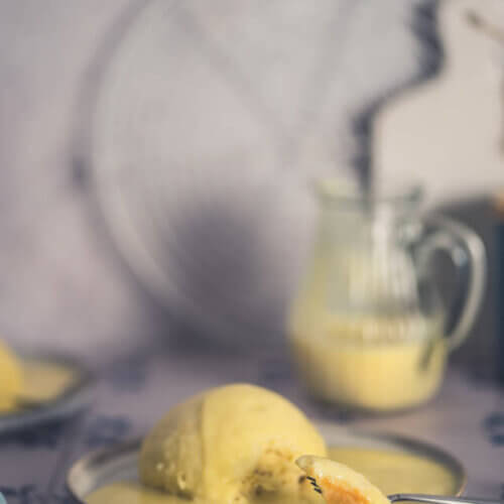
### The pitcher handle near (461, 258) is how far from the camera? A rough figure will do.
About 30 in.

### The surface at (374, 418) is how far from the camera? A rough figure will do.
About 30 in.

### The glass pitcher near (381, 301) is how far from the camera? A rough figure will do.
About 30 in.

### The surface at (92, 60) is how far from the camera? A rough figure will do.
About 34 in.

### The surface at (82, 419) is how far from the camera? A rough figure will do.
About 30 in.

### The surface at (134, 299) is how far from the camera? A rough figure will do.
About 35 in.

